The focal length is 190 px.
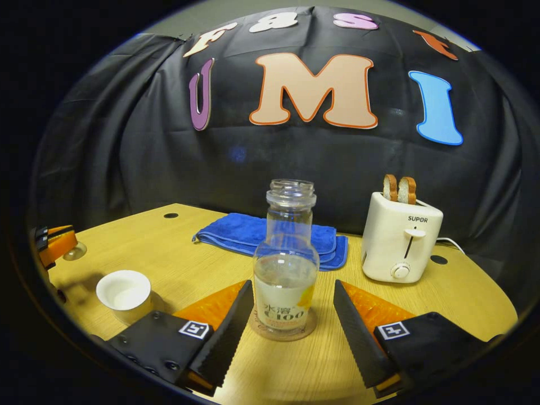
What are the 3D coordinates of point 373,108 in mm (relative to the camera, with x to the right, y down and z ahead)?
(261, -290, 360)

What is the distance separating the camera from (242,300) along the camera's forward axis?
113 millimetres

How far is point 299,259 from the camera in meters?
0.134

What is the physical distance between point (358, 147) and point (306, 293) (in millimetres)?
426

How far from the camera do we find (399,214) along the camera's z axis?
0.222m

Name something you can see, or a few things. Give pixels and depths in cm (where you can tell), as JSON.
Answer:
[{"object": "folded blue towel", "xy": [252, 234], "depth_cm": 44.9}, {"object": "wooden table", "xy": [174, 264], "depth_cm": 31.8}, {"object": "teacup", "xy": [122, 290]}, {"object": "white toaster", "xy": [401, 242], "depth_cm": 22.2}, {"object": "round coaster", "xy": [281, 333], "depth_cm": 15.7}, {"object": "clear water bottle", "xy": [286, 264]}]

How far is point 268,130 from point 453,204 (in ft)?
2.016

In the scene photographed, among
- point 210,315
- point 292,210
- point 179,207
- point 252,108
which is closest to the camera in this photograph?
point 210,315

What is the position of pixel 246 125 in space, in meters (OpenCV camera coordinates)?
(-0.085, -0.286, 0.541)

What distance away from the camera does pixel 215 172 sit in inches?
25.88

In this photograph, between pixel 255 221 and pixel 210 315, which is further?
pixel 255 221

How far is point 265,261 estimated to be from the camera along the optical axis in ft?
0.452

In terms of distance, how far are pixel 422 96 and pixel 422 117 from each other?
85mm

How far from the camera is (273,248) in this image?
0.455 ft

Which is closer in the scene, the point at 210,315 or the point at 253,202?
the point at 210,315

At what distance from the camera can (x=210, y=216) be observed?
66.6cm

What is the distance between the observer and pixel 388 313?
72 millimetres

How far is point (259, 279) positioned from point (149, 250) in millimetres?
375
